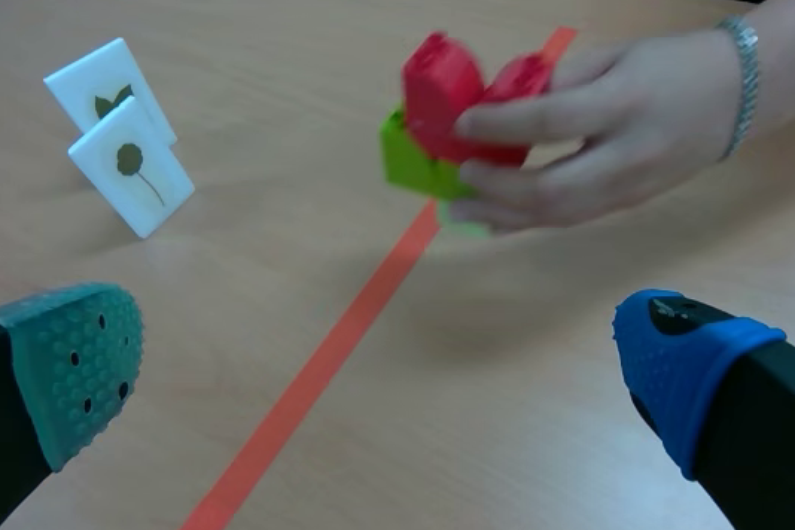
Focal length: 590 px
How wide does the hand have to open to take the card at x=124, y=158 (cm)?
Side to side, the width of the card at x=124, y=158 is about 5.7 centimeters.
